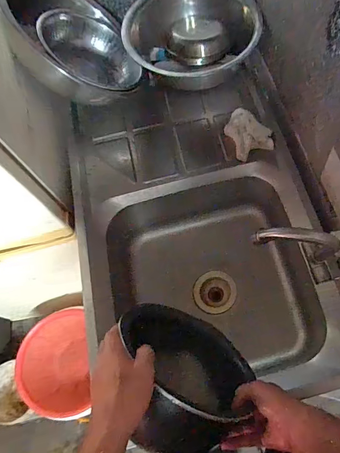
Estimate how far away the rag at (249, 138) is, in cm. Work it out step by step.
Edges: (240, 107), (261, 149)
True span ≈ 10.9 cm
Span in the image = √((261 − 240)² + (149 − 107)²) = 47 px
Focal length ≈ 340 px
Depth = focal length × true span / span in the image = 340 × 10.9 / 47 = 78.9 cm
